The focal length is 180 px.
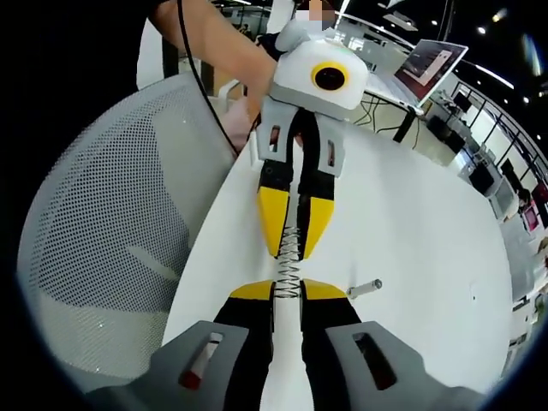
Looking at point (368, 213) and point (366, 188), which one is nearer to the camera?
point (368, 213)

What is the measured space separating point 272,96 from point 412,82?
505mm

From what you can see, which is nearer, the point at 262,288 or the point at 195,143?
the point at 262,288

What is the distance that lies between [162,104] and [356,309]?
1.160ft

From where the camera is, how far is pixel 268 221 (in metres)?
0.12

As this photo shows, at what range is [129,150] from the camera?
0.453ft

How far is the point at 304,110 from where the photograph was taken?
0.513 feet

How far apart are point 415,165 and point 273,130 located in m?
0.50

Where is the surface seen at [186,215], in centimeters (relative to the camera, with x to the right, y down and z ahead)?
(-13.3, 1.8, 22.7)

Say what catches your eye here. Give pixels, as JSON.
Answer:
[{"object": "spring", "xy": [291, 262]}]

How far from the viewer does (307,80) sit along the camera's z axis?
11.3 centimetres

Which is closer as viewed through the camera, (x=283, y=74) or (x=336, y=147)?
(x=283, y=74)

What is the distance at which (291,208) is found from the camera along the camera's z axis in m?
0.27

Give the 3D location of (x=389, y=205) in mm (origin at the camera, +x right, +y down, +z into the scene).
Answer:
(206, 5, 306)

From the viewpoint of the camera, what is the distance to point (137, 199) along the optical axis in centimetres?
15.7

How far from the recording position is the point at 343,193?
302 millimetres

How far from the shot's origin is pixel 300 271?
8.31 inches

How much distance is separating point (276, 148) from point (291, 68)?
0.211 ft
